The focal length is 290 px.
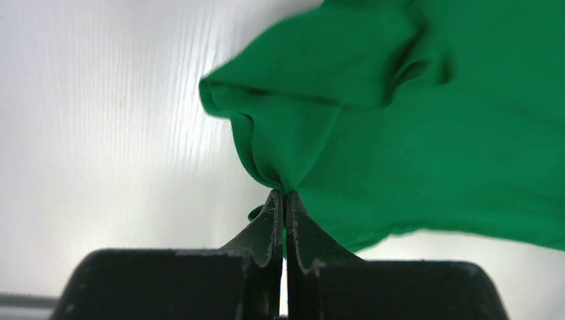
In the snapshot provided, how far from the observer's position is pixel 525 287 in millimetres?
376

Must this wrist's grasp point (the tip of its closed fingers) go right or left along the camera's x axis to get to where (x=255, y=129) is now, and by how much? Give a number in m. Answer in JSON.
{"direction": "left", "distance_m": 0.023}

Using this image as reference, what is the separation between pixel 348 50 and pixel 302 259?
192 millimetres

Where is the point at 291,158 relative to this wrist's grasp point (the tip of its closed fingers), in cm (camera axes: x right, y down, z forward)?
(0.4, -2.1, 8.8)

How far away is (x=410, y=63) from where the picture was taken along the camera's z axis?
221 millimetres

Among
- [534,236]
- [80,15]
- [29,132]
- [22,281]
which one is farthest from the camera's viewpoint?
[534,236]

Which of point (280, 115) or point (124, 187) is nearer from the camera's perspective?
point (280, 115)

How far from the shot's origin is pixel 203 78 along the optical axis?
0.221 meters

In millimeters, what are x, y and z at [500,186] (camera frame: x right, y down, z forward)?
(220, 24, 295)

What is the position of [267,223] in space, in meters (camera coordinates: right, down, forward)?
(-0.007, 0.021, 0.098)

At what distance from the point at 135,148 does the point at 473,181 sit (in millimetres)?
324

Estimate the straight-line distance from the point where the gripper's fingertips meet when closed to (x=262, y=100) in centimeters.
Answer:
10.5

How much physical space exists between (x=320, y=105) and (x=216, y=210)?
142 mm

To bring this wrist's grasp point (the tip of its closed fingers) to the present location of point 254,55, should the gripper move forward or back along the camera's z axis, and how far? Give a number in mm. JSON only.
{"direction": "forward", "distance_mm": 67}

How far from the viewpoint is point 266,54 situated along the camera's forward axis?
217 mm

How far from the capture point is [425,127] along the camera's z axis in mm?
258

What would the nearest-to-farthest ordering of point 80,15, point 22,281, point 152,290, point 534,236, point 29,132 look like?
point 152,290 < point 80,15 < point 29,132 < point 22,281 < point 534,236

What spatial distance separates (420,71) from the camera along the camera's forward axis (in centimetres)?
22.7

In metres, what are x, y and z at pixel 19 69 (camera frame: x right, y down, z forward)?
(-0.202, -0.070, 0.215)

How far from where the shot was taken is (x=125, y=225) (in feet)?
0.915

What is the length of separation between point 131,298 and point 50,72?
0.262 m

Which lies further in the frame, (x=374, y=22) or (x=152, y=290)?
(x=374, y=22)

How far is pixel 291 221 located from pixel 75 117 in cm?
22.7

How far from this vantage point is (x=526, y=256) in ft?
1.150

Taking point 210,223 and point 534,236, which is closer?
point 210,223

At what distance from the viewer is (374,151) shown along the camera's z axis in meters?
0.265

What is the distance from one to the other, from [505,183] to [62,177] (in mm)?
426
